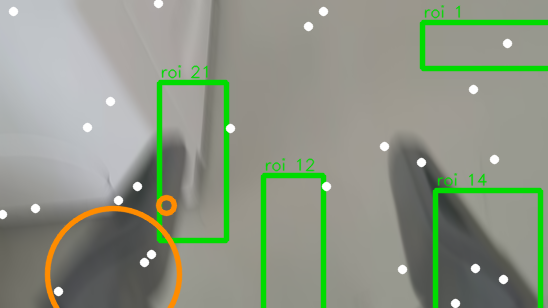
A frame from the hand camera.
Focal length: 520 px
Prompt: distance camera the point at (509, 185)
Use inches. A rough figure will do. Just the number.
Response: 16

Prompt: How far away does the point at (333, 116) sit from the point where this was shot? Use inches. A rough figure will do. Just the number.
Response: 18

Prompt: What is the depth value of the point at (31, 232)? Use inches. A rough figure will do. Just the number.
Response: 18

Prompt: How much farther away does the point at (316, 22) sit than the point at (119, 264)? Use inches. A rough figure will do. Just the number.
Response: 18

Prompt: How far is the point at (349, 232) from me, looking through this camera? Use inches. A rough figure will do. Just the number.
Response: 16

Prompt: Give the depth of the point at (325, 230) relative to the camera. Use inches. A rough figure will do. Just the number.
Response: 16

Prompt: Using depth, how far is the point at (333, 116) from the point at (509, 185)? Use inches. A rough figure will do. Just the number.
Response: 6

